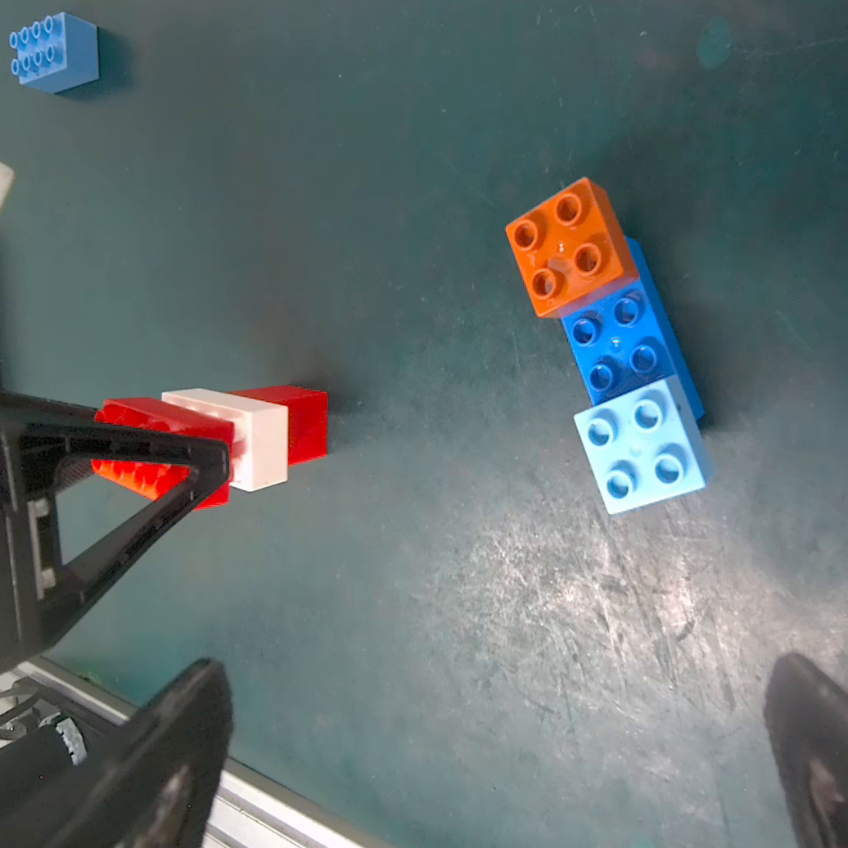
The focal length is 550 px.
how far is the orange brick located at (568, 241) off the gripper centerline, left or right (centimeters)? Right by 2.8 cm.
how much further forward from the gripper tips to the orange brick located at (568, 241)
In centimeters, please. Approximately 11.6 cm.
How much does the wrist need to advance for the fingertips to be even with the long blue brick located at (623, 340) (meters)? Approximately 0.115 m.
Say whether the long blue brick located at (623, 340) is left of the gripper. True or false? False.
